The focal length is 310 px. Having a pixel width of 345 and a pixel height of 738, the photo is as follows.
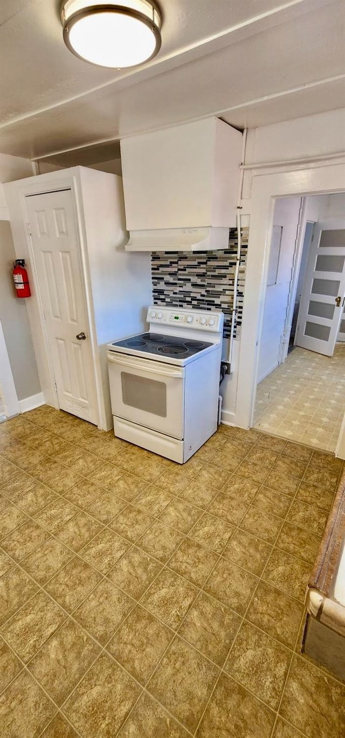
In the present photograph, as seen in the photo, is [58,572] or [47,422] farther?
[47,422]

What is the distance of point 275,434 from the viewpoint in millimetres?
2662

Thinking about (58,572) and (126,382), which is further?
(126,382)

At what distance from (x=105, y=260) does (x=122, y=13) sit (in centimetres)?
146

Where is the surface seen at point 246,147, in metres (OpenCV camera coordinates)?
(0.49, -1.48, 2.09)

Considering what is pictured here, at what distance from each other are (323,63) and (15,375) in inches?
117

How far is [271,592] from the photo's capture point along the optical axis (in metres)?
1.45

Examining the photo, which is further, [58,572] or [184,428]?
[184,428]

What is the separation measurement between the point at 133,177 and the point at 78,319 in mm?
1090

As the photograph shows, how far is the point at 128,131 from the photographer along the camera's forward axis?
203 centimetres

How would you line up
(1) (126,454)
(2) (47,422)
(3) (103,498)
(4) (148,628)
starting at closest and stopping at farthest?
(4) (148,628), (3) (103,498), (1) (126,454), (2) (47,422)

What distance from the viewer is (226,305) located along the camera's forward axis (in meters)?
2.50

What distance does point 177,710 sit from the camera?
1078 mm

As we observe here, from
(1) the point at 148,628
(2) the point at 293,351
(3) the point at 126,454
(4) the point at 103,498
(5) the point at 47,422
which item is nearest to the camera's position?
(1) the point at 148,628

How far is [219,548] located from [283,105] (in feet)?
7.85

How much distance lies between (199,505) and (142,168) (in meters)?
2.20

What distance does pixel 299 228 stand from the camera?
150 inches

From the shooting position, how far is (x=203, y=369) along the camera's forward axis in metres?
2.25

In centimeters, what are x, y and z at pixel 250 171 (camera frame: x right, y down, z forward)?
(53, -135, 213)

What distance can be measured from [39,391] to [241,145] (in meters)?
2.72

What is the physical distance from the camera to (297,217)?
3.71 m

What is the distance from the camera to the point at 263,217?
216 cm

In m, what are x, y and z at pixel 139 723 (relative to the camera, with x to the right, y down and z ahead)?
(-0.11, 1.19, 1.05)
